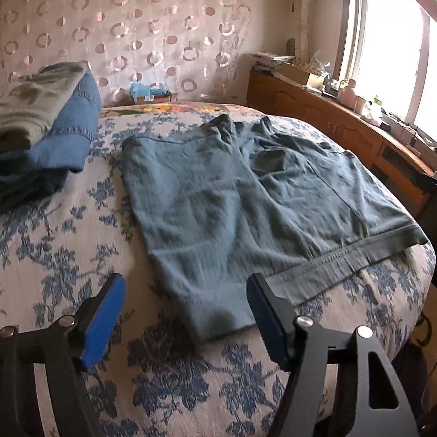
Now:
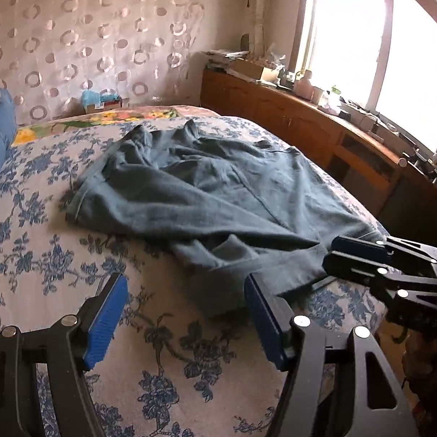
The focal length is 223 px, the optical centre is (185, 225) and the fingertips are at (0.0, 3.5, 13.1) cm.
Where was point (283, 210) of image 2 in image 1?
[350, 199]
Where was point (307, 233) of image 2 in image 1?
[368, 218]
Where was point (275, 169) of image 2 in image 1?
[339, 166]
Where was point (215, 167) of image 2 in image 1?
[297, 158]
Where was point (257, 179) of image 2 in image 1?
[327, 172]
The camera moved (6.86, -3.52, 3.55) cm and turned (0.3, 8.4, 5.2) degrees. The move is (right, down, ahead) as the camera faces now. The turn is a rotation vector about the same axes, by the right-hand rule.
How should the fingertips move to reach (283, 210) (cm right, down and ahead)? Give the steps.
In image 1: (350, 199)
Lens distortion: too large to triangulate
Estimated depth ≈ 22.8 cm
Right of the camera ≈ 10.8 cm
Down from the camera ≈ -1.6 cm
From the fingertips = (right, down, depth) - fingertips = (10.8, -1.6, 22.8) - (0.0, 3.5, 13.1) = (10.8, -5.1, 9.7) cm
Would the fingertips close on that exact spot? no
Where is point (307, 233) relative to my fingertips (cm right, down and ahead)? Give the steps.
In image 1: (368, 218)
Lens distortion: too large to triangulate
Estimated depth ≈ 20.4 cm
Right of the camera ≈ 12.4 cm
Down from the camera ≈ 0.9 cm
From the fingertips = (right, down, depth) - fingertips = (12.4, 0.9, 20.4) - (0.0, 3.5, 13.1) = (12.4, -2.6, 7.3) cm
Would the fingertips close on that exact spot? no
